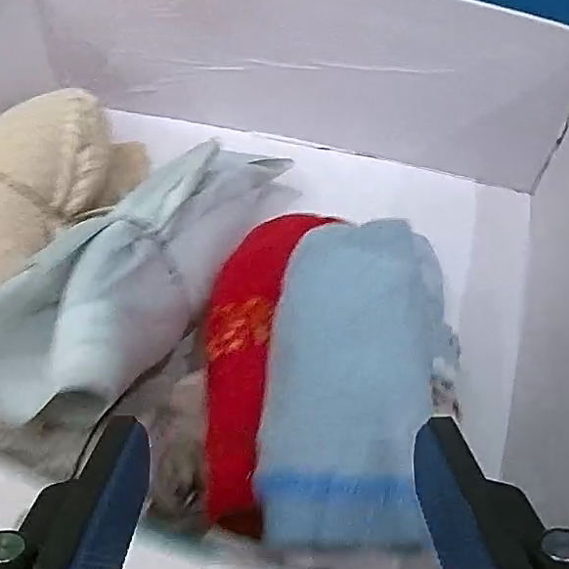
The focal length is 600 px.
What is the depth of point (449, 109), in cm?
27.9
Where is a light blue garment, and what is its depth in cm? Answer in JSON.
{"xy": [106, 301], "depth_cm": 19.9}
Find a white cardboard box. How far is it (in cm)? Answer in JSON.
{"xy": [497, 129], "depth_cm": 28.0}
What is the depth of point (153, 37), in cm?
29.4
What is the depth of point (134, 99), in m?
0.337
